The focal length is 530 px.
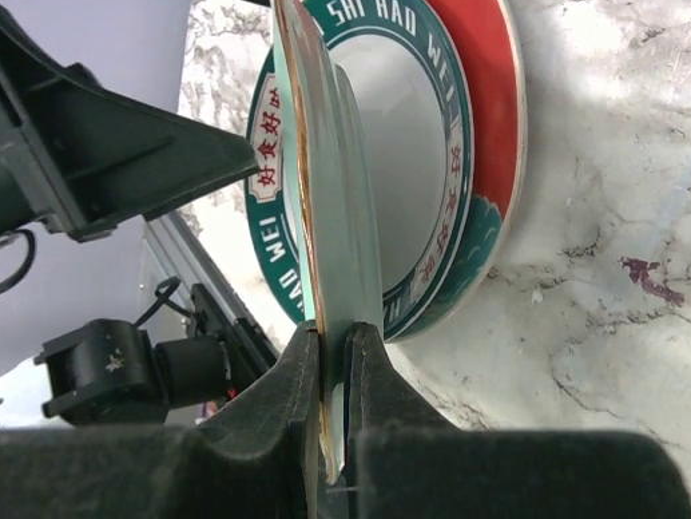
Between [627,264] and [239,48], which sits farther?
[239,48]

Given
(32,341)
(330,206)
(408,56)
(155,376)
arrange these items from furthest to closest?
(32,341), (155,376), (408,56), (330,206)

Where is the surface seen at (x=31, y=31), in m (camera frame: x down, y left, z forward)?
(-0.230, 0.317, 0.538)

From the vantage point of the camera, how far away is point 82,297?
72.0cm

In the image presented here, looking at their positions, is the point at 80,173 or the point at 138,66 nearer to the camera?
the point at 80,173

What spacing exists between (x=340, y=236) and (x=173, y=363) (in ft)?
1.21

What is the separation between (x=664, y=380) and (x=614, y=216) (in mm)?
65

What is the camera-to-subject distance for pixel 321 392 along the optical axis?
0.13 metres

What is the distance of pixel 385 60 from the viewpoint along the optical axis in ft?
0.91

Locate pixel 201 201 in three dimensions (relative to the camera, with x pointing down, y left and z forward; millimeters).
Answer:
(-61, 150, 553)

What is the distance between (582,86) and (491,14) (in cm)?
4.7

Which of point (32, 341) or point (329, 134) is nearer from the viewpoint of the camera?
point (329, 134)

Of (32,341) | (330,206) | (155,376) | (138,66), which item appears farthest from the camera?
(32,341)

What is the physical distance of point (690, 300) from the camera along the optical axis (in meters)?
0.18

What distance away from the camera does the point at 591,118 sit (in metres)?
0.21

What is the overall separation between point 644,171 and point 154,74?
57.2 centimetres

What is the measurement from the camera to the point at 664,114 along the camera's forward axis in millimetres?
184

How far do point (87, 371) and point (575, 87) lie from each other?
0.39 meters

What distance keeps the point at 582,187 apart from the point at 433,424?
0.17 meters

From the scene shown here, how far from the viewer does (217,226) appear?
1.710ft

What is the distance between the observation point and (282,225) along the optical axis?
36.0 cm

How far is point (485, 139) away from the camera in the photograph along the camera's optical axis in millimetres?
219

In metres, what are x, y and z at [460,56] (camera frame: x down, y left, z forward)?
(-0.088, -0.050, 0.226)
